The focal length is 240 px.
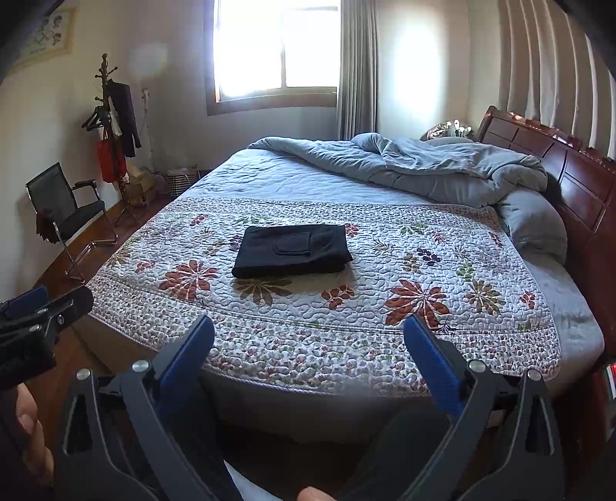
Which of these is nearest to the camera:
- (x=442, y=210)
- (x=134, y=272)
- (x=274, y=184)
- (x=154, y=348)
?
(x=154, y=348)

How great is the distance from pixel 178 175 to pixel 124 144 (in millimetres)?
755

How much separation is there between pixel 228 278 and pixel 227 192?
2.226 ft

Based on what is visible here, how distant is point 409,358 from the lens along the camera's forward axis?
425 mm

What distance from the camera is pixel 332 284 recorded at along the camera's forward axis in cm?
60.1

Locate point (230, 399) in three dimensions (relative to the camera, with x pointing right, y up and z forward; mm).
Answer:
(-177, -327, 435)

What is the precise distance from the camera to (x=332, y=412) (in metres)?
0.402

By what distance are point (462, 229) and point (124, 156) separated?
8.762 feet

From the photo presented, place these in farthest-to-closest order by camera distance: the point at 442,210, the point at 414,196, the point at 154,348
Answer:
the point at 414,196 > the point at 442,210 > the point at 154,348

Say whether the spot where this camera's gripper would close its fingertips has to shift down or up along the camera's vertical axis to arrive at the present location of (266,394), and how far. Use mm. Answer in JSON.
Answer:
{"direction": "down", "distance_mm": 241}

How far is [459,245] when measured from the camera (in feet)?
2.329

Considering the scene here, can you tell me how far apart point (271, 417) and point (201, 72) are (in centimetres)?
284.2

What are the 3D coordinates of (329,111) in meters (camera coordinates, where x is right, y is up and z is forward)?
(0.195, 1.354, 1.980)

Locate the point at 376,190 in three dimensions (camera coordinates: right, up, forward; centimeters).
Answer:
(33.8, 31.5, 113.0)

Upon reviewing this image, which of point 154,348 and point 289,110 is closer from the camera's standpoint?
point 154,348

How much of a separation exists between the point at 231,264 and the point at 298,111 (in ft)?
6.406

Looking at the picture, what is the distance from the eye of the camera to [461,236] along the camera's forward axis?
29.70 inches

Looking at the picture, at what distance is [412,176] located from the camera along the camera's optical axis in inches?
40.96

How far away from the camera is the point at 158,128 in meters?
2.128

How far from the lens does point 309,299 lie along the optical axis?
565 millimetres

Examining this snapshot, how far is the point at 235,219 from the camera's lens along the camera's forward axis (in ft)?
2.924

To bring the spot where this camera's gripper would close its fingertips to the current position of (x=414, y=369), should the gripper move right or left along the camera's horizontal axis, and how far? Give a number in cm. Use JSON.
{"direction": "right", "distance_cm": 20.9}

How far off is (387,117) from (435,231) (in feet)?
5.252

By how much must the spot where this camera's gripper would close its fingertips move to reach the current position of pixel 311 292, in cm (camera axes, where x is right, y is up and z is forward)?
(0.4, -6.1, 45.3)

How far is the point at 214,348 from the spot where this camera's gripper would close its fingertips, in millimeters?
410

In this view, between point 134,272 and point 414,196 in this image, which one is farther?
point 414,196

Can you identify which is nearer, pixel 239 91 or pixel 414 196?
pixel 414 196
